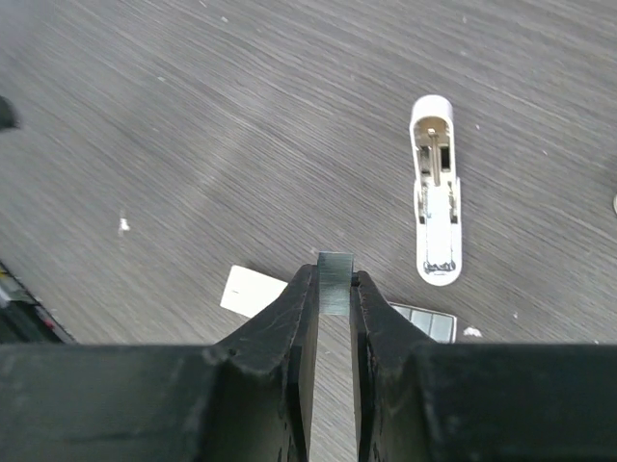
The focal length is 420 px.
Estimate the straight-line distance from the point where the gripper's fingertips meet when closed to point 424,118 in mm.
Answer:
107

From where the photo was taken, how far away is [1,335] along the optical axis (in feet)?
1.21

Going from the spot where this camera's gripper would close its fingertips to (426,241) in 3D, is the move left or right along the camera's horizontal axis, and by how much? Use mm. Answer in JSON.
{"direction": "right", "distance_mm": 64}

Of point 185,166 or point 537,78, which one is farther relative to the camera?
point 185,166

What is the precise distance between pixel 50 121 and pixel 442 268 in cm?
37.3

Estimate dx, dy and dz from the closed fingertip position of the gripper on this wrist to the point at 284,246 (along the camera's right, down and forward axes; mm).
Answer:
(-26, -6, 150)

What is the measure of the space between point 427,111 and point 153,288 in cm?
24.4

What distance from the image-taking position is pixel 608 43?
0.24 meters

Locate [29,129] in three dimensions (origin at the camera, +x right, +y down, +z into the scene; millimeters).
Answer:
(-260, -95, 410)

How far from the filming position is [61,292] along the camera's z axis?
366mm

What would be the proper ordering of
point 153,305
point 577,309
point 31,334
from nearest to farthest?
1. point 577,309
2. point 153,305
3. point 31,334

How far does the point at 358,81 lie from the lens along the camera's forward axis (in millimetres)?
299

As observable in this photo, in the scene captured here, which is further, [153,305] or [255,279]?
[153,305]

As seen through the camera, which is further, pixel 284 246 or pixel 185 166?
pixel 185 166

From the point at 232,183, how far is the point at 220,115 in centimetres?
5.8

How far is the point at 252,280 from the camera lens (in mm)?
286

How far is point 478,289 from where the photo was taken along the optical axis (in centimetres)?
24.9

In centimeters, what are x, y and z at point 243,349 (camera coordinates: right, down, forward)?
(-1.2, 2.2, 7.8)

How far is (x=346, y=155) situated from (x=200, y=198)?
12.0 cm

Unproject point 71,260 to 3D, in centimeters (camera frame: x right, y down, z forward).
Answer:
(-19.9, 2.5, 36.7)

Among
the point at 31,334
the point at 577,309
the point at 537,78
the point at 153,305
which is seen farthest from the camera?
the point at 31,334

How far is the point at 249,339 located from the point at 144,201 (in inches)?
11.60

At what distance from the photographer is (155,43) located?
371 mm

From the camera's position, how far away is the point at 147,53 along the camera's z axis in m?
0.37

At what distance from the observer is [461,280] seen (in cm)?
25.3

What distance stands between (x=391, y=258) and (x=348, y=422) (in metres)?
0.11

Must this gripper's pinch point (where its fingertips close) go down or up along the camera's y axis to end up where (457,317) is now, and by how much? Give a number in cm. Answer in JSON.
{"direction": "down", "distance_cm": 3.6}
